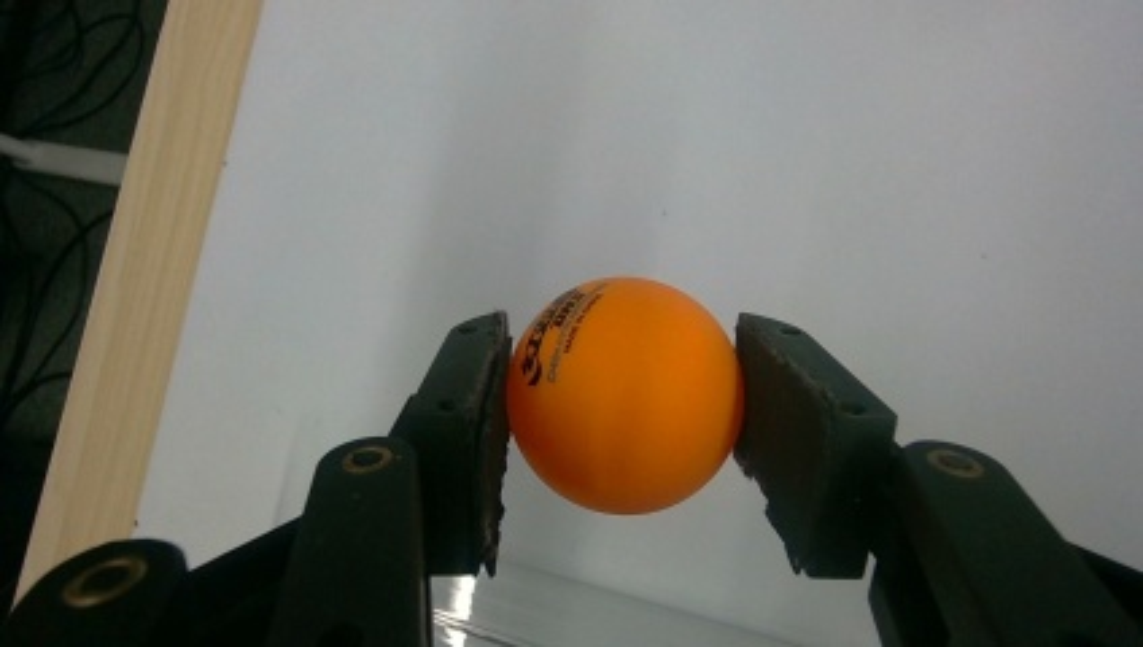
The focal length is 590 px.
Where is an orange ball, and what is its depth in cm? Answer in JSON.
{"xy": [624, 378], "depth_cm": 7.7}
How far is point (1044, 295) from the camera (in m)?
0.224
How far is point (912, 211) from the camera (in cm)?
23.7
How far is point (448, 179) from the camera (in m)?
0.289
